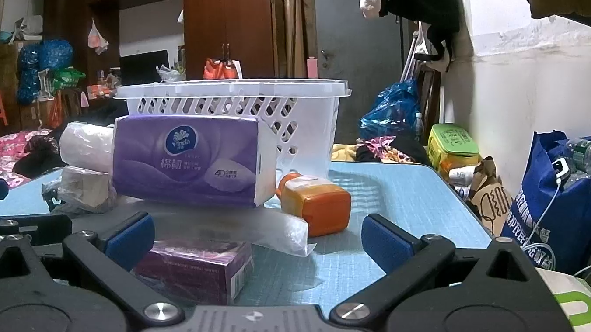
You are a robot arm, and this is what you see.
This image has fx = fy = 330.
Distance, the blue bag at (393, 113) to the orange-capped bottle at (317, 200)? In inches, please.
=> About 56.9 in apart.
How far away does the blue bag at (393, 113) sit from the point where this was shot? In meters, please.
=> It's 1.560 m away.
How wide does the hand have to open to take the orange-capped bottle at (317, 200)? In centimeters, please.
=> Roughly 6.6 cm.
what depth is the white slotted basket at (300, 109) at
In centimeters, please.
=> Roughly 32.5 cm from the viewpoint.
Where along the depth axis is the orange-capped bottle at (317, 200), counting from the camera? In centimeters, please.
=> Its depth is about 26.9 cm.
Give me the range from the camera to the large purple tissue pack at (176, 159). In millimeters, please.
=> Close to 234 mm.
